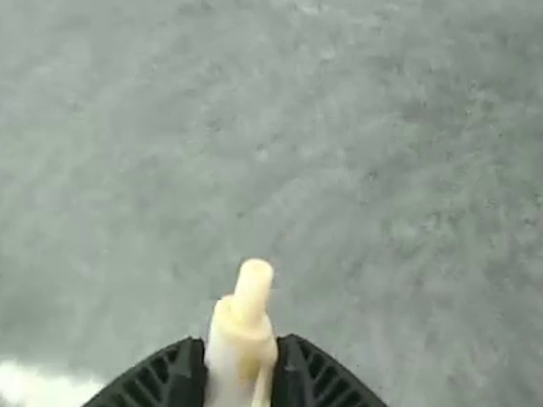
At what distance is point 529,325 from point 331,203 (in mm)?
109

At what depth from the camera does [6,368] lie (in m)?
0.303

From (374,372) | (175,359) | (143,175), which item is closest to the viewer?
(175,359)

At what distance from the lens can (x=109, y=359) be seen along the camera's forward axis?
0.984 feet

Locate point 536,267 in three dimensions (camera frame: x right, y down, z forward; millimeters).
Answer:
(125, 30, 293)

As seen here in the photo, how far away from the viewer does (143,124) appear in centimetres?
32.3

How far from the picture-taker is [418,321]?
292 millimetres

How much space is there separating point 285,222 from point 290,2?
11.4 centimetres

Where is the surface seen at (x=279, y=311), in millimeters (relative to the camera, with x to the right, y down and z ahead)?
(4, 52, 298)

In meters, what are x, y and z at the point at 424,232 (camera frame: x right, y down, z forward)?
(0.074, 0.014, 0.300)

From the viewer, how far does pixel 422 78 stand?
1.035 feet

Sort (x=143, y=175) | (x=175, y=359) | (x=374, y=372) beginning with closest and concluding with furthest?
(x=175, y=359)
(x=374, y=372)
(x=143, y=175)

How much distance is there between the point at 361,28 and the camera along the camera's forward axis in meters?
0.323

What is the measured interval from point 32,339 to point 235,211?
0.385 ft

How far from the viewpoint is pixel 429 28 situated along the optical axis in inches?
12.60

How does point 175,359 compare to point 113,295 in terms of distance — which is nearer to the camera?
point 175,359

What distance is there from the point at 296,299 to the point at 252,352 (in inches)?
7.03

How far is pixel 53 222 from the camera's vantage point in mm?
316

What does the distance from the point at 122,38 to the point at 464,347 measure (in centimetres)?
23.0

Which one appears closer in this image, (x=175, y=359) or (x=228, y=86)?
(x=175, y=359)

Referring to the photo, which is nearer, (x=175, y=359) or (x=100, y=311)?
(x=175, y=359)

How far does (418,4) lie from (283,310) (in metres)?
0.167

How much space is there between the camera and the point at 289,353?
0.124m
